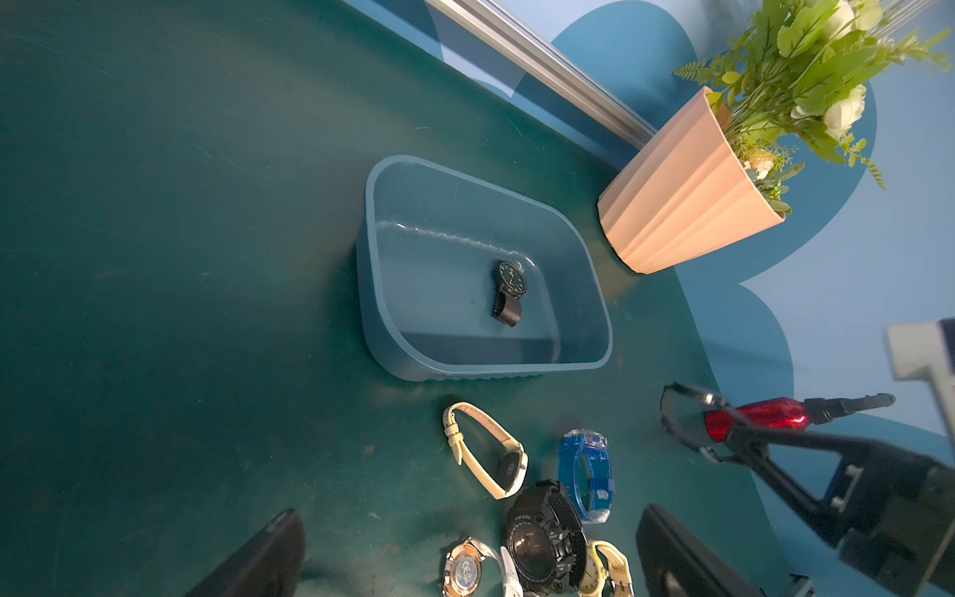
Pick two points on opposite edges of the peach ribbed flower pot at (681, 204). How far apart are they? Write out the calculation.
Real span ~ 16.9 cm
Edges: (647, 144), (708, 252)
Span in the image = sqrt((708 - 647)**2 + (252 - 144)**2) = 124 px
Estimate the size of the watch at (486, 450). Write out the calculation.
Real span ~ 7.7 cm
Edges: (444, 412), (522, 483)
Span in the image = sqrt((522 - 444)**2 + (483 - 412)**2) = 105 px
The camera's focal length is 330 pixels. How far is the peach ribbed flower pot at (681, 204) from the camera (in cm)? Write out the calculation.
Depth = focal length * real span / span in the image = 330 * 16.9 / 124 = 45.0 cm
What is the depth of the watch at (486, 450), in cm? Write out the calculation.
Depth = focal length * real span / span in the image = 330 * 7.7 / 105 = 24.2 cm
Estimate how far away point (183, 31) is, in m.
0.25
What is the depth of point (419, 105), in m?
0.38
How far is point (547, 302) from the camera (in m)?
0.38
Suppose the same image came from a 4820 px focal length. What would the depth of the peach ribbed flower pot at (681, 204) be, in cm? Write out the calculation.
Depth = focal length * real span / span in the image = 4820 * 16.9 / 124 = 656.9 cm
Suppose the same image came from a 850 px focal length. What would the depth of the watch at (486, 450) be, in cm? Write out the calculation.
Depth = focal length * real span / span in the image = 850 * 7.7 / 105 = 62.3 cm
